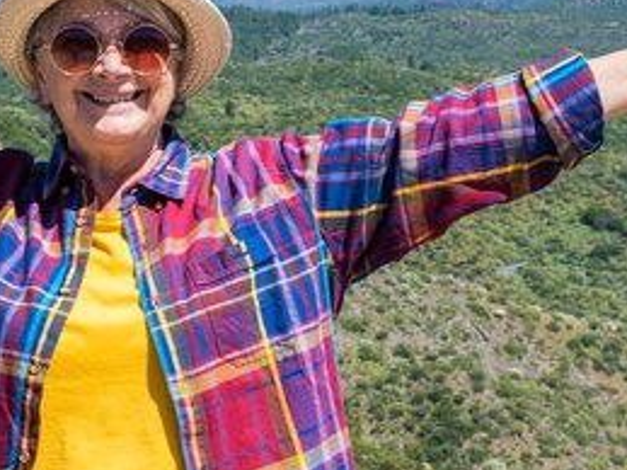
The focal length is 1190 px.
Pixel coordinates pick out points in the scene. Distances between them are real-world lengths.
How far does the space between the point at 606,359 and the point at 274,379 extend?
36.3 m

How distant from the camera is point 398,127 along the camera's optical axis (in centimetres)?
203

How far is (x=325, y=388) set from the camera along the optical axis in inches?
77.5

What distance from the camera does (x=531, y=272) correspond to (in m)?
46.6

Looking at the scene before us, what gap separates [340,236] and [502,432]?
2751 centimetres

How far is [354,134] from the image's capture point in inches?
80.0

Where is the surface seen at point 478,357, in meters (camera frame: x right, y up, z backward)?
(4.61, -3.45, -35.10)

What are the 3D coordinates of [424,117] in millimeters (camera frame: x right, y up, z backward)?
(185, 198, -2028)

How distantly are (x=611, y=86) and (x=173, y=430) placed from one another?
93 centimetres

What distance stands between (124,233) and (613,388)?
34936 mm

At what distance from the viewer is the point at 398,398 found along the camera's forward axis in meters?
29.8

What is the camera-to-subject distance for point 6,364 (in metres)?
1.84

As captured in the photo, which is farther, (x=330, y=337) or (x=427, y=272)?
(x=427, y=272)

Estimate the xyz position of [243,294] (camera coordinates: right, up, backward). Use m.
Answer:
(-0.11, -0.09, -1.90)

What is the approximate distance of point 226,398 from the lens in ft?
6.11

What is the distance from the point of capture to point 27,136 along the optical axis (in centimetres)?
5376

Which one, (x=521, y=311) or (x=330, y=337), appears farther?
(x=521, y=311)

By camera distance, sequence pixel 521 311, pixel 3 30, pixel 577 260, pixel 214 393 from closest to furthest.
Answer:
pixel 214 393
pixel 3 30
pixel 521 311
pixel 577 260

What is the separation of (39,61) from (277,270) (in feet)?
2.06

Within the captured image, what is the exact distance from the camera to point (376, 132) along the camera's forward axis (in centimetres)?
201

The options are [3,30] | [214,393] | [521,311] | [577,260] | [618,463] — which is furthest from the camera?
[577,260]

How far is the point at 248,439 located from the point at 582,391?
111ft
